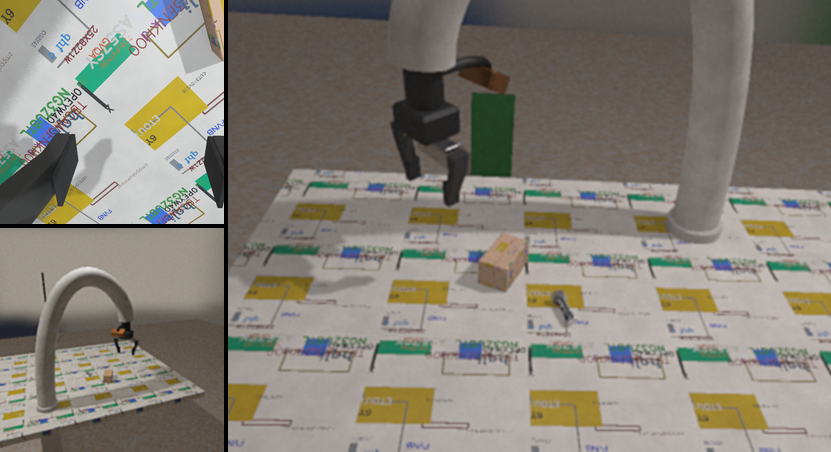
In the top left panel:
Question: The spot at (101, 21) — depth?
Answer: 24.3 centimeters.

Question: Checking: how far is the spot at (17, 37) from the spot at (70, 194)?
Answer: 19.3 centimeters.

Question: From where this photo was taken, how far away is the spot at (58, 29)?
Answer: 25.1 centimeters.

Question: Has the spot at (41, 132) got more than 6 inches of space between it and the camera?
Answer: Yes.

